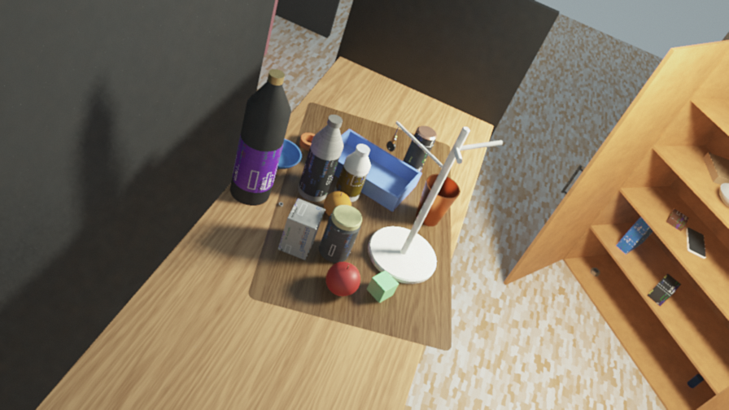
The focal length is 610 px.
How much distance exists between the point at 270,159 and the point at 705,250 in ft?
6.681

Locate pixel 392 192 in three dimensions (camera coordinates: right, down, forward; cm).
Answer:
(6.8, -3.1, 147.3)

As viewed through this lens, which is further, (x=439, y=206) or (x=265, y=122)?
(x=439, y=206)

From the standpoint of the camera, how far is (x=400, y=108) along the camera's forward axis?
5.766 feet

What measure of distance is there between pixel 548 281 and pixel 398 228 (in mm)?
1660

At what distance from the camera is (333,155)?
4.220 ft

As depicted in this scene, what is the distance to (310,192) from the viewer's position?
1.355 metres

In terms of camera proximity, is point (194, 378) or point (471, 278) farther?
point (471, 278)

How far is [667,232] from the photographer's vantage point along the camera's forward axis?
97.85 inches

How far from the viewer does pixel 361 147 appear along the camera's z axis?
1.336 metres

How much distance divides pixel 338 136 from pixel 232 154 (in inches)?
37.24

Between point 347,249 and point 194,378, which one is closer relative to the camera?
point 194,378

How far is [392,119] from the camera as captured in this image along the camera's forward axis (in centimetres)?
170.3

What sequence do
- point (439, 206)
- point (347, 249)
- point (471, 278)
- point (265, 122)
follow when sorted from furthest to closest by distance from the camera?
point (471, 278)
point (439, 206)
point (347, 249)
point (265, 122)

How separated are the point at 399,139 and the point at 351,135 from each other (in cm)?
16.7

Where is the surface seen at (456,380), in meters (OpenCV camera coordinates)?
(0.346, 0.657, 2.269)

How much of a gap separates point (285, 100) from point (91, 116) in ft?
1.223

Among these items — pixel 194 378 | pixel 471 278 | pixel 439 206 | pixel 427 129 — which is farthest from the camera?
pixel 471 278

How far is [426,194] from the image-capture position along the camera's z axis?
1372mm

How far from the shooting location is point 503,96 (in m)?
1.774

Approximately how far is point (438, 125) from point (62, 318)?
109.9 cm

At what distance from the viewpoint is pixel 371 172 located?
59.26 inches

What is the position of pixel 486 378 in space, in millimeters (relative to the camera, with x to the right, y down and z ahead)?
(468, 664, 2314)
